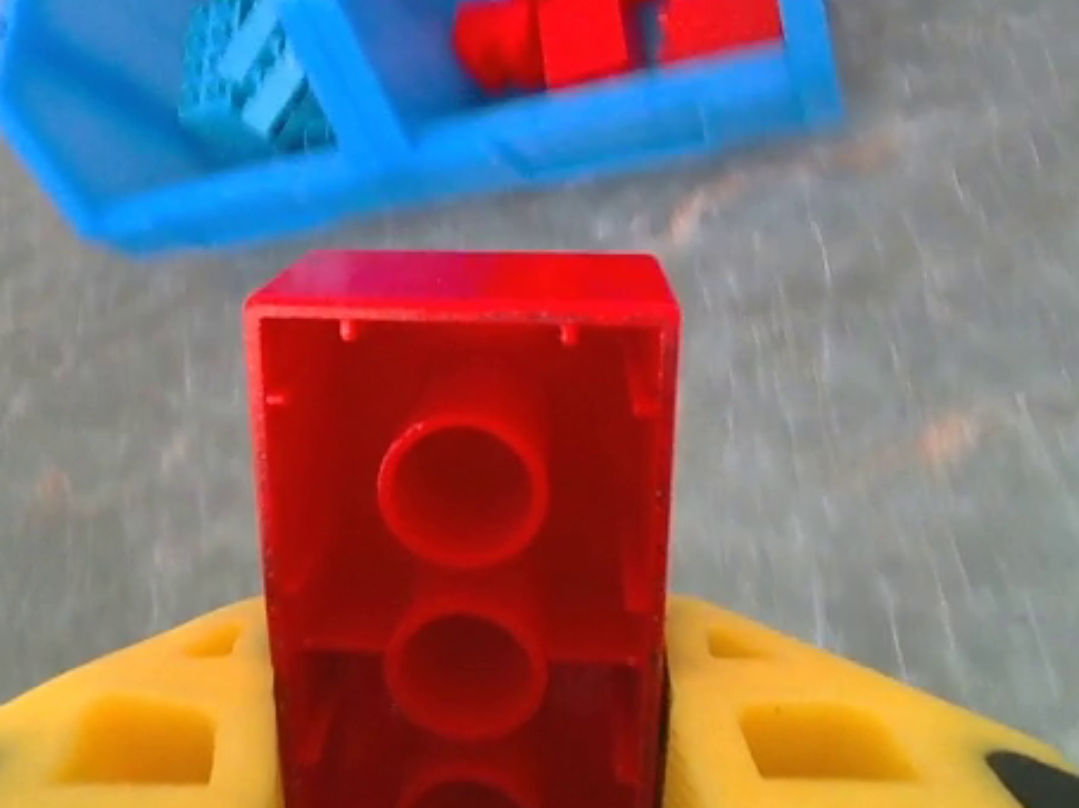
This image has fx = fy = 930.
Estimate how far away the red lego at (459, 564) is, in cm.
7.7
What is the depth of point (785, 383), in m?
0.305
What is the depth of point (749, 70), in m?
0.281
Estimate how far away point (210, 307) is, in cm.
42.5
